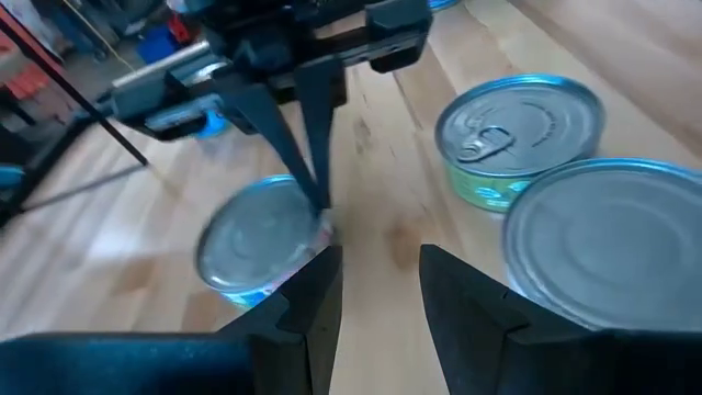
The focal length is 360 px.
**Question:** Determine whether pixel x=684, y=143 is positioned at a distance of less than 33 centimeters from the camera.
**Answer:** yes

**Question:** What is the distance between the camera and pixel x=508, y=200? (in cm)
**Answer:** 18.6 centimeters

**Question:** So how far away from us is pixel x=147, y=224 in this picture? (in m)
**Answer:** 0.323 meters

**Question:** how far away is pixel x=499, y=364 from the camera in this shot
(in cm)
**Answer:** 6.1 centimeters

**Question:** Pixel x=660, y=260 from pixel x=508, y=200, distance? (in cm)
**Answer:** 7.1 centimeters

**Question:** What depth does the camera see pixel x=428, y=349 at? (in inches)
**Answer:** 6.5 inches

